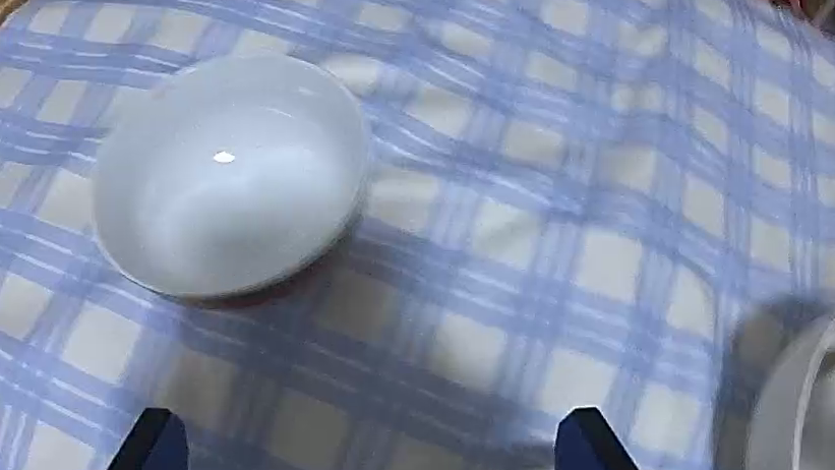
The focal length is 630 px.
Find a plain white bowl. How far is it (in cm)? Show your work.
Pixel: (231, 173)
Endpoints: (230, 58), (230, 295)
Span in the image = 295 - 58 = 237 px
Actual span ≈ 10.3 cm
Depth = focal length · actual span / span in the image = 630 · 10.3 / 237 = 27.4 cm
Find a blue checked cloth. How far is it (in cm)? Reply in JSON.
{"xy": [633, 173], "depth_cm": 29.8}
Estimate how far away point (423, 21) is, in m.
0.339
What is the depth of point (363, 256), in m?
0.276
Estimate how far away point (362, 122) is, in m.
0.236
